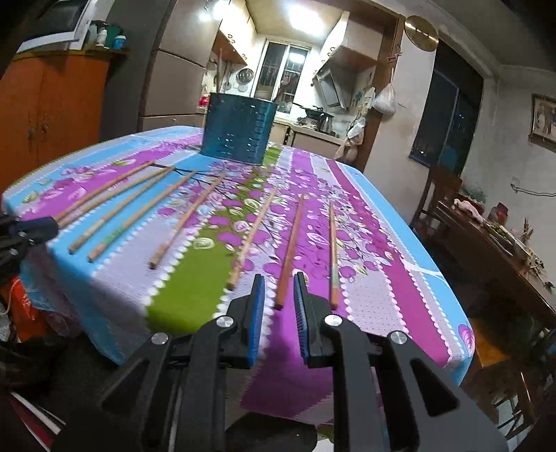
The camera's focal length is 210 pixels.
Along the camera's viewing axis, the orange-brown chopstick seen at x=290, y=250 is 8.2 inches out.
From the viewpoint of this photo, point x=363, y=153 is 58.8 inches away.
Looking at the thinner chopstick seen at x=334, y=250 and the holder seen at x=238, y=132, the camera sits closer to the thinner chopstick.
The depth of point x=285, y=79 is 118.9 inches.
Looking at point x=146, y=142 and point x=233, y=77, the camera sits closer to point x=146, y=142.
